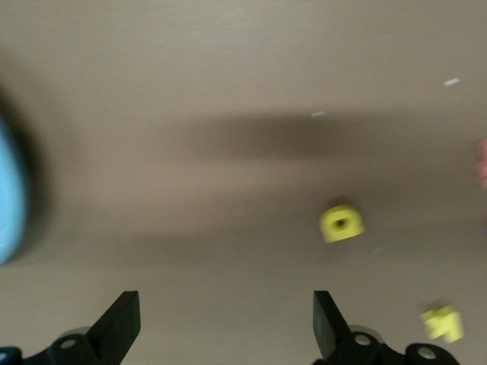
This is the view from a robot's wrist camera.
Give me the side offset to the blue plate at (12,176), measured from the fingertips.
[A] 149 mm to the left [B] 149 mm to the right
A

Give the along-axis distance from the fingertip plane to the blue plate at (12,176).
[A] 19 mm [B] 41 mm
B

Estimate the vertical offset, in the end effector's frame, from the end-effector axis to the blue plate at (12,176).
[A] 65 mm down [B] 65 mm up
B

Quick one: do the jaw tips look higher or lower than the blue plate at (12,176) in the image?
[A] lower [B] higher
A

